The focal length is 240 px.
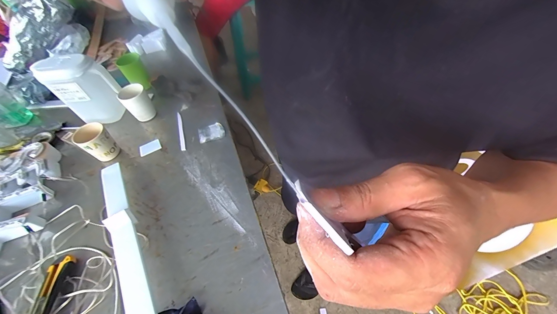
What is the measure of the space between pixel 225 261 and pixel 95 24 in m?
1.310

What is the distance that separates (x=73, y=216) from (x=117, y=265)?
0.768 ft

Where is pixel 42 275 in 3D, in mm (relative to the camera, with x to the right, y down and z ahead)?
(-486, 244, 503)

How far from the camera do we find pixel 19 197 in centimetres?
60.0

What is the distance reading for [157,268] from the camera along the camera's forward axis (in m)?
0.482

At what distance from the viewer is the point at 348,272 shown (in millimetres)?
111

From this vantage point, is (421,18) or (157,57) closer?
(421,18)

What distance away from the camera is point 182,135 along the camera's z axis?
2.262ft

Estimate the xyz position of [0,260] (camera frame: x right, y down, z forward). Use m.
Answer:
(-0.633, 0.236, 0.556)

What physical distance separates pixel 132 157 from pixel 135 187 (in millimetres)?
115

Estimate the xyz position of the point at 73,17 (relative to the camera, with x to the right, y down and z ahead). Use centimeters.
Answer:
(-88.9, -60.6, 106.2)

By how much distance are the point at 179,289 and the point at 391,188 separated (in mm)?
464

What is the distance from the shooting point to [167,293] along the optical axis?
450 mm

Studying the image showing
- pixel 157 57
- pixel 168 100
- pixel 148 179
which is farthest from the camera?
pixel 157 57

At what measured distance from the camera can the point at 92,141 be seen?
0.606 m

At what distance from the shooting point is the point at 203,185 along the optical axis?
0.587 metres

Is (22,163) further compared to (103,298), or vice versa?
(22,163)

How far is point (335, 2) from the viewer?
8.30 inches

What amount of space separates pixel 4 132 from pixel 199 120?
725mm

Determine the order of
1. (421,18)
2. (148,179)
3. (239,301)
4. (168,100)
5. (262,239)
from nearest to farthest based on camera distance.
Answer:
1. (421,18)
2. (239,301)
3. (262,239)
4. (148,179)
5. (168,100)

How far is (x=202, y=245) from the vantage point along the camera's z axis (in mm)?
497

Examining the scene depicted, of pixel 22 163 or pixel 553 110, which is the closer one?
pixel 553 110

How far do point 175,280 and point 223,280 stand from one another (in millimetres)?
94
